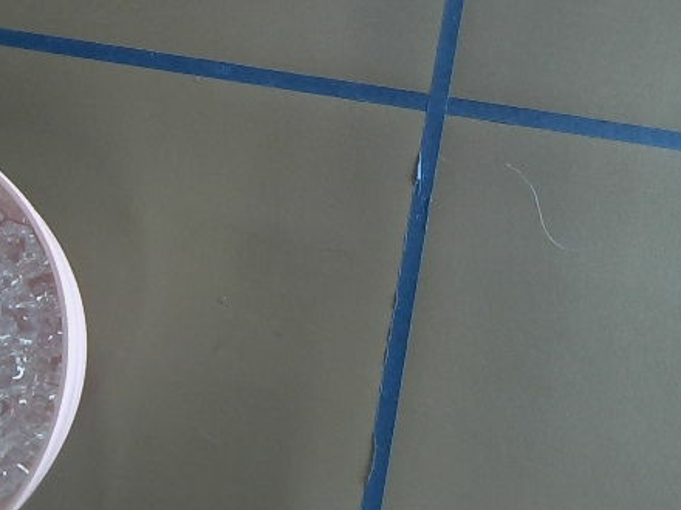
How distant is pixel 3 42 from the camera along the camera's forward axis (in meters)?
0.401

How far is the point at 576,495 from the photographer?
1.204ft

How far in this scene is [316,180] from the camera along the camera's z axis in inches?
15.33

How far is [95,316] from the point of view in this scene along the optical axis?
15.00 inches

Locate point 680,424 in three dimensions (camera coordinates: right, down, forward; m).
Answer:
(0.173, 0.087, 0.371)

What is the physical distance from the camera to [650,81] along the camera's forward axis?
39.5cm

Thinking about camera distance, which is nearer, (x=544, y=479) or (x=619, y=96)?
(x=544, y=479)

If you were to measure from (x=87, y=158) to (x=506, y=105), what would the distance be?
0.233 meters

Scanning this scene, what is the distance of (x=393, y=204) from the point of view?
0.387 metres

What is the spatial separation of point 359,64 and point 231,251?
12.6cm

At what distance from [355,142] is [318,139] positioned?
0.020 meters

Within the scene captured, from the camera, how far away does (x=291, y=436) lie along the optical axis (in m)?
0.372

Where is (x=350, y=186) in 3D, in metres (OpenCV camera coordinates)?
(0.005, -0.038, 0.389)

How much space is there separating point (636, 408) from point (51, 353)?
0.294m

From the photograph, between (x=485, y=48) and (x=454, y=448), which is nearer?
(x=454, y=448)

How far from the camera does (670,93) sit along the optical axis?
39.4 centimetres

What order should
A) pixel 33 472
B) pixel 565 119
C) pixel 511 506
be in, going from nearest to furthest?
pixel 33 472, pixel 511 506, pixel 565 119

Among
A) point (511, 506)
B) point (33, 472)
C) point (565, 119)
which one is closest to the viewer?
point (33, 472)

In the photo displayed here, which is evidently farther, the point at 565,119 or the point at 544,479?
the point at 565,119

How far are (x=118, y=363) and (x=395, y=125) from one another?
19.7cm

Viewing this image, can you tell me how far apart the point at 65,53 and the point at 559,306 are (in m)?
0.306

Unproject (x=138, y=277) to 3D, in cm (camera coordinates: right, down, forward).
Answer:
(-10.9, 1.2, 38.3)

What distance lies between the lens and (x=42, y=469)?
0.963ft
